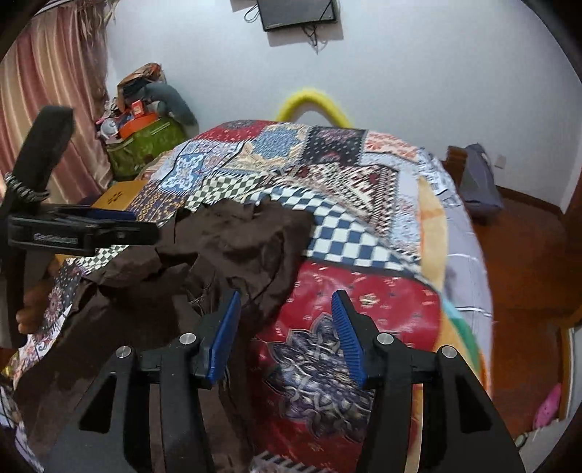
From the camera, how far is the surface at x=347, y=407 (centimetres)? 11.5
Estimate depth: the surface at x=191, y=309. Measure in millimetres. 186
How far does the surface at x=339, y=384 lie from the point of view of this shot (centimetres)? 13.1
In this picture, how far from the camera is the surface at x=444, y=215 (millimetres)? 305
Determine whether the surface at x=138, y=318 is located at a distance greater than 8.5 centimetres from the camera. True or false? True
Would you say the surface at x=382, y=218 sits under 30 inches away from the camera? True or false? True
